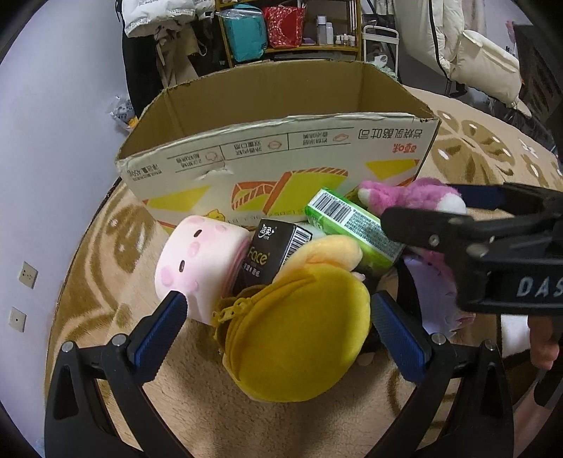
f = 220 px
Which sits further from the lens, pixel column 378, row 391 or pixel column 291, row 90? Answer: Pixel column 291, row 90
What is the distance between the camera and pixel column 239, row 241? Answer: 14.8 cm
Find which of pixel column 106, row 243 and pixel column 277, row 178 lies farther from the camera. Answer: Pixel column 106, row 243
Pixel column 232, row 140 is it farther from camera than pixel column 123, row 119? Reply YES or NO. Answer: NO
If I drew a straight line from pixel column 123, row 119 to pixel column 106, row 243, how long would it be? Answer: 95.7 cm
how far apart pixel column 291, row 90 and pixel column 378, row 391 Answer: 31.0 cm
